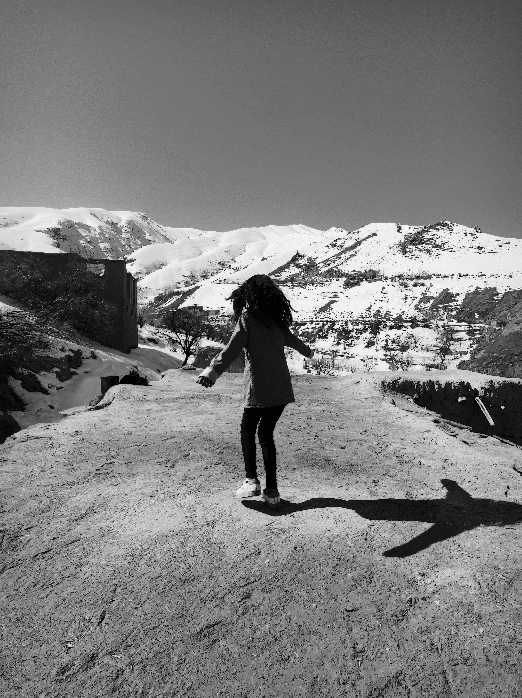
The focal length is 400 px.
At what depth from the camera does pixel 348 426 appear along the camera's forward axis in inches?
189

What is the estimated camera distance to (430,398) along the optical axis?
6774mm

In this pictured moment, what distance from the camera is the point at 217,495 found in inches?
110

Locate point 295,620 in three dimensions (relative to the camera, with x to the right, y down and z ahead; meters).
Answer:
(0.13, 1.07, 1.57)

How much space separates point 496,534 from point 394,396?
4259 millimetres

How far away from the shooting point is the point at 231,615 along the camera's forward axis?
1609mm

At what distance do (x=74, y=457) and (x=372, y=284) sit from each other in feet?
229

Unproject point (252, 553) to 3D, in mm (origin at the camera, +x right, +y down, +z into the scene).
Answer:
(-41, 1033, 2019)

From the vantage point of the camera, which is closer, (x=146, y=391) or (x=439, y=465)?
(x=439, y=465)

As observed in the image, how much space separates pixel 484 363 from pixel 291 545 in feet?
66.0

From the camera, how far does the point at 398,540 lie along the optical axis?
210 cm

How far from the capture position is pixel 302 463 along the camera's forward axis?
140 inches

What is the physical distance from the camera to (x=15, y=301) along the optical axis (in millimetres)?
23866

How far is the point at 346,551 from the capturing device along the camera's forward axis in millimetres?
2002

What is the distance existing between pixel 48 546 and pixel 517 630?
7.20 ft

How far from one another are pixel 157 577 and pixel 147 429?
283 centimetres

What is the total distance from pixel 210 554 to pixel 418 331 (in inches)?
1717

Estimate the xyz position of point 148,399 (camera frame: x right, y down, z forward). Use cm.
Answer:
(-174, 78, 621)

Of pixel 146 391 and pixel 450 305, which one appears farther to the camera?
pixel 450 305

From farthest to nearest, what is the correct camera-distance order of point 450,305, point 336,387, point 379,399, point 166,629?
1. point 450,305
2. point 336,387
3. point 379,399
4. point 166,629

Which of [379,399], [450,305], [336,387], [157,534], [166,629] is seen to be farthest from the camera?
[450,305]

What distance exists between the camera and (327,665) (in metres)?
1.36

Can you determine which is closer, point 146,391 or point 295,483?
point 295,483
